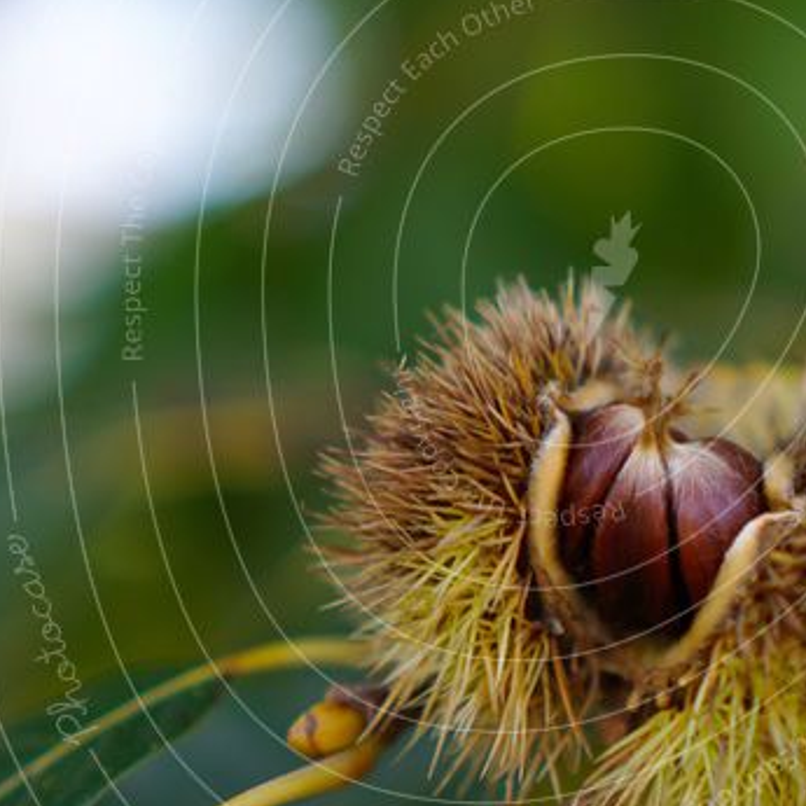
I'd like the distance from the camera to the surface at (783,241). Measure in cm. Answer: About 39.5 centimeters.
I'd like the distance from the camera to the spiky chestnut burr at (662,587). Measure in cm. Answer: About 26.7 centimeters.
I'd like the distance from the camera to the surface at (744,573). Measure in cm. Answer: About 26.3 centimeters.
I'd like the distance from the camera to the brown chestnut nut at (650,517). Measure in cm. Answer: About 26.6 centimeters.
